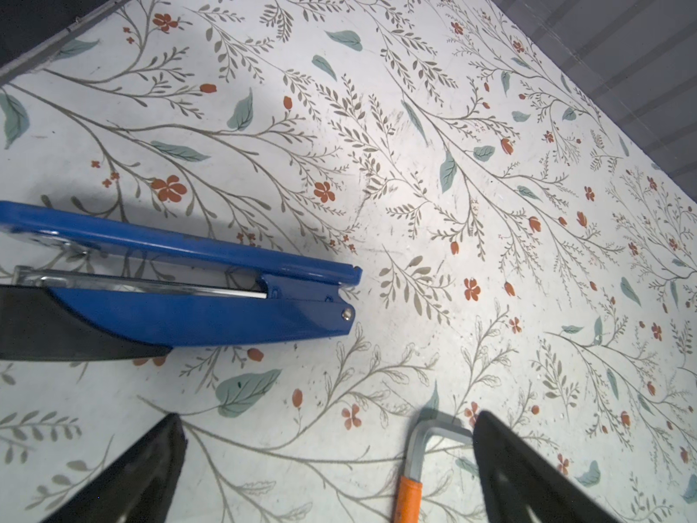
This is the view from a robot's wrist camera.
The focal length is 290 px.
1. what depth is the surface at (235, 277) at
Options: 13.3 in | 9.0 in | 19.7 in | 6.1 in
6.1 in
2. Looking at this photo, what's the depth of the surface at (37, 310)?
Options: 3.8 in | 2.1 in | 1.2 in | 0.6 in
3.8 in
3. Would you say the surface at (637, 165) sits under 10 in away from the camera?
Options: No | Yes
No
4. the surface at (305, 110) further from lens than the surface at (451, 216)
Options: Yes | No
No
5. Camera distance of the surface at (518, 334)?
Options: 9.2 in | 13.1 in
9.2 in
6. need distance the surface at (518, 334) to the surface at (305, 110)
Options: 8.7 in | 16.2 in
8.7 in
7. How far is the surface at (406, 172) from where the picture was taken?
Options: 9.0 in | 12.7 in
9.0 in
